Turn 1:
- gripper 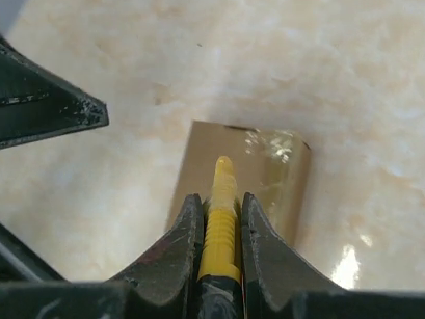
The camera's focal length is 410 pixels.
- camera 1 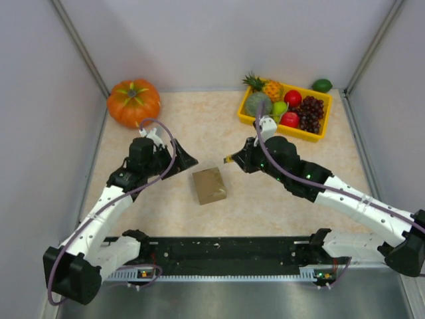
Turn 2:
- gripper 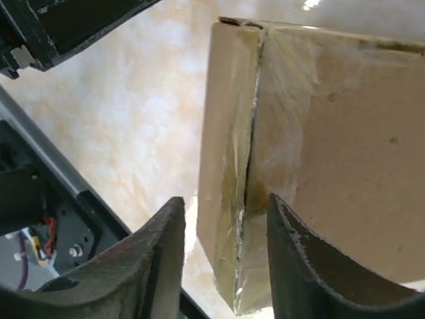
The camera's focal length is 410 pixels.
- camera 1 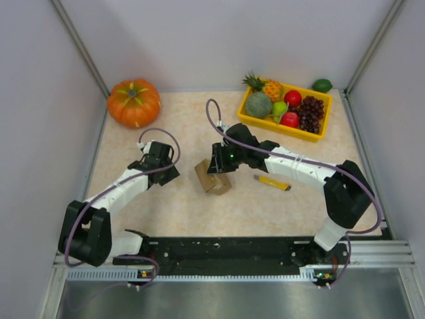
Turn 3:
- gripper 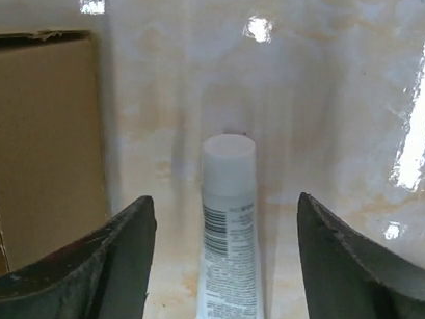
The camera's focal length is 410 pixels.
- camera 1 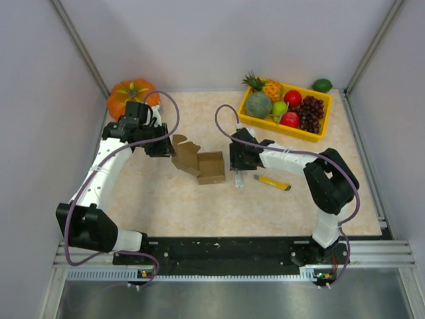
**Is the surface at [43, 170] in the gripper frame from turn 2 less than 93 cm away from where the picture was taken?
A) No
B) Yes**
B)

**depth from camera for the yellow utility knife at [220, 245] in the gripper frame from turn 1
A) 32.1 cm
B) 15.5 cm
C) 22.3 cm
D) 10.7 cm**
D)

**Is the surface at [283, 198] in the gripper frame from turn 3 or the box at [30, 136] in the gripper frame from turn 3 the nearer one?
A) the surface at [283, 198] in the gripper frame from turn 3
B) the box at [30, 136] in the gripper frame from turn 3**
B)

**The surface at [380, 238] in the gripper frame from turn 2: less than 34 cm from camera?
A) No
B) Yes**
B)

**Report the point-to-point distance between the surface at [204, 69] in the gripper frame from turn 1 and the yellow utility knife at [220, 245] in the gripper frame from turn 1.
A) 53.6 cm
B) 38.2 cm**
B)

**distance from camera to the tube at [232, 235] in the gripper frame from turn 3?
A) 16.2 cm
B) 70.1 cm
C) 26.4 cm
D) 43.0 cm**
A)

